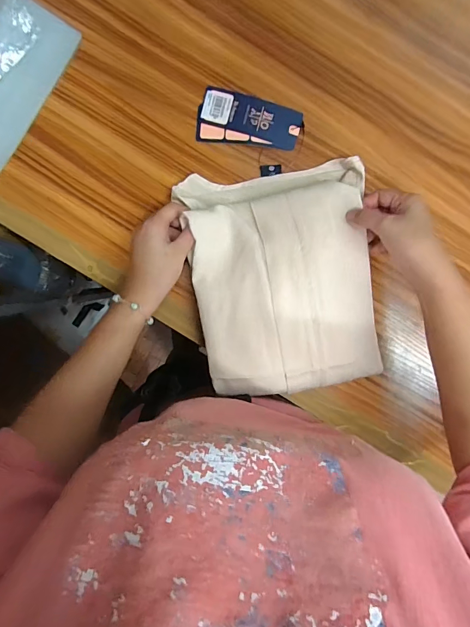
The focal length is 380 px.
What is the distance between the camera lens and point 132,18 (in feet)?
1.476

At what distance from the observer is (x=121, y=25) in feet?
1.475

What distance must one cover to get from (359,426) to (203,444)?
305 millimetres

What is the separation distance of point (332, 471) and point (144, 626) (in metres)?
0.132

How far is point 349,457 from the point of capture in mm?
252

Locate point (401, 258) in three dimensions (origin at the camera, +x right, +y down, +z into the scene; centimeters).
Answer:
(16.4, -5.4, 37.6)

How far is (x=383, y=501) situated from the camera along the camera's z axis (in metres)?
0.222

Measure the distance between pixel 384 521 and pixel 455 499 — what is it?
146 mm

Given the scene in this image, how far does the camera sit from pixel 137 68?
17.98 inches

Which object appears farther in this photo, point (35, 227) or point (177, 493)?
point (35, 227)

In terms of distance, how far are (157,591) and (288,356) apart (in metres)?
0.296

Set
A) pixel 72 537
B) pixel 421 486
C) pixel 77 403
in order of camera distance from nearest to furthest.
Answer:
1. pixel 72 537
2. pixel 421 486
3. pixel 77 403

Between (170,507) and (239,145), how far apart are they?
0.402m

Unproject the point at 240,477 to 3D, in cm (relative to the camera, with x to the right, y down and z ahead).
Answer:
(0.4, 10.0, 23.4)

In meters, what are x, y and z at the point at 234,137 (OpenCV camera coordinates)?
(0.000, -0.212, 0.458)

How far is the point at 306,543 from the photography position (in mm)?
205

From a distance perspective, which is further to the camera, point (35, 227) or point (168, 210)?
point (35, 227)

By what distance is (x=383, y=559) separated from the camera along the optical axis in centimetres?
19.3

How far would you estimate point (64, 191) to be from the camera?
18.36 inches

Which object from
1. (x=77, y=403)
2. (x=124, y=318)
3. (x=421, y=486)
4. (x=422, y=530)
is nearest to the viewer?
(x=422, y=530)

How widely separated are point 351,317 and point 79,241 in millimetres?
340

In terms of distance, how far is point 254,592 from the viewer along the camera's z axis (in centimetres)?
18.4

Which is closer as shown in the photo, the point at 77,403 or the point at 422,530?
the point at 422,530
